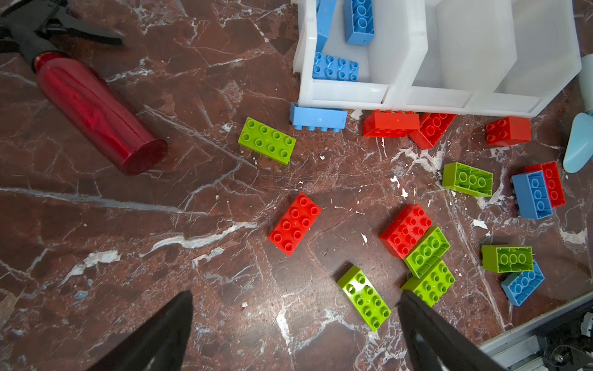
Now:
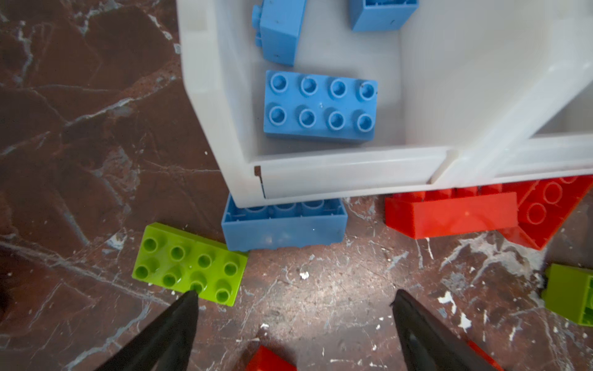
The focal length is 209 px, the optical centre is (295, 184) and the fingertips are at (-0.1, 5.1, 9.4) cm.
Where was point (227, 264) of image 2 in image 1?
[288, 138]
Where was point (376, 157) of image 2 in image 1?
[359, 84]
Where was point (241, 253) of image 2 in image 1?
[293, 137]
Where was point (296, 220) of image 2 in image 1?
[325, 111]
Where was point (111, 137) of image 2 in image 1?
[230, 75]
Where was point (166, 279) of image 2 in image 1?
[257, 142]
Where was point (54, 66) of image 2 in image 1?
[207, 39]
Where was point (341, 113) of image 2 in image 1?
[344, 72]
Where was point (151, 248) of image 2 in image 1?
[251, 125]
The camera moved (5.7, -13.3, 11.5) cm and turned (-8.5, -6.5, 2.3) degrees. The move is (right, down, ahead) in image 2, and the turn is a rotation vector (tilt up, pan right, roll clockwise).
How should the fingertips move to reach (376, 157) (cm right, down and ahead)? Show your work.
Same point in image 1: (359, 84)
Lens distortion: small, but non-square pixels can throw off triangulation
Depth ≈ 9.8 cm
Right of the camera = (x - centre x) · depth / focal length = (376 - 295) · 9.8 / 209 = 3.8 cm
Down from the camera = (y - centre y) · depth / focal length = (157 - 184) · 9.8 / 209 = -1.3 cm
Offset = (right, down, depth) - fingertips = (3.8, -1.3, 9.8) - (-0.1, 5.1, 9.4) = (3.9, -6.4, 0.4) cm
Is that point where the fingertips would close? no
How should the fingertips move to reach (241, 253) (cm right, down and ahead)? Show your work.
Same point in image 1: (293, 137)
Lens distortion: small
Corrected for the turn = (293, 137) rotated by (8.5, 6.5, -2.3) degrees = (315, 102)
Shift in y = 102 - 253 = -151 px
Pixels from centre = 102 - 184 = -82 px
Depth = (focal length · move down - pixels from centre · move ahead) / shift = (209 · (-13.3) - (-82) · 11.5) / (-151) = (-2779.7 - (-943)) / (-151) = -1836.7 / (-151) = 12.2 cm
Right of the camera ≈ -3.2 cm
Down from the camera ≈ 3.8 cm
Offset = (right, down, depth) - fingertips = (-3.2, 3.8, 12.2) - (-0.1, 5.1, 9.4) = (-3.1, -1.3, 2.8) cm
Is that point where the fingertips would close? no
